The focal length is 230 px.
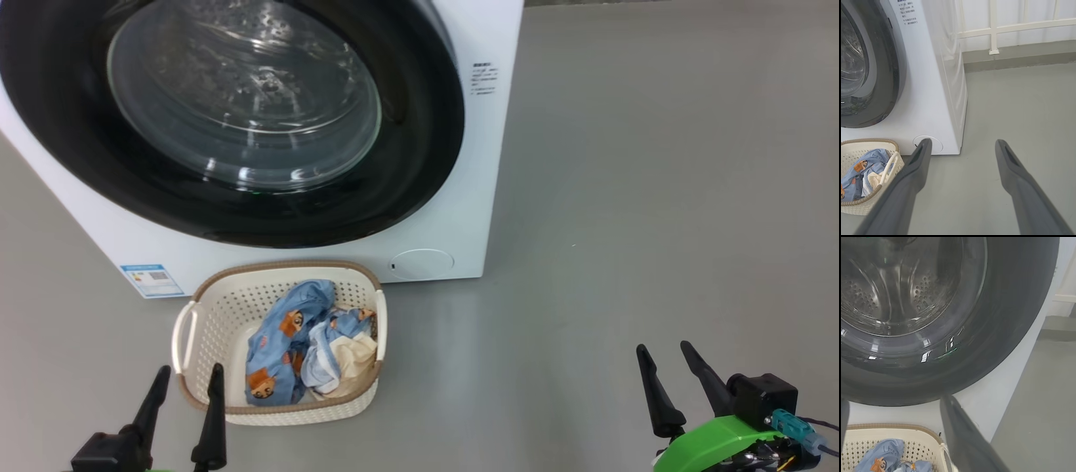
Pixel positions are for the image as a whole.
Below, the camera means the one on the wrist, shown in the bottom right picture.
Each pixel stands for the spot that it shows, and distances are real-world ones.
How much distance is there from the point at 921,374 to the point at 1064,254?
10.86 inches

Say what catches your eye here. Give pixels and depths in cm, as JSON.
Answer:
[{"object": "cream basket", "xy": [910, 436], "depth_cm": 45.8}]

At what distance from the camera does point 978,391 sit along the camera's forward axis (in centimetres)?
48.6

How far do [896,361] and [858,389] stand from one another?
81 millimetres

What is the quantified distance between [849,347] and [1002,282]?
25.4cm

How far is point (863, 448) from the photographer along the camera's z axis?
1.439ft

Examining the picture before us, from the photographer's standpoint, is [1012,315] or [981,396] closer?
[1012,315]

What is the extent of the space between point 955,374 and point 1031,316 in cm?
13.8

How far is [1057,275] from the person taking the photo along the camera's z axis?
0.39 m

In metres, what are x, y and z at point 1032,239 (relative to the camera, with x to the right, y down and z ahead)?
(0.089, -0.142, 0.313)

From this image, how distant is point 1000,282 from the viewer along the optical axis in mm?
349

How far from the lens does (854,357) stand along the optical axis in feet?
1.17

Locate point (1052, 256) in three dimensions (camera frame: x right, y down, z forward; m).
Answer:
(0.115, -0.123, 0.324)

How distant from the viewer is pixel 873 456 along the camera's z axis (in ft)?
1.35

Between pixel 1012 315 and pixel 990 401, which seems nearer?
pixel 1012 315

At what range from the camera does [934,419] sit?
47.3cm

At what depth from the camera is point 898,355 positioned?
1.272ft
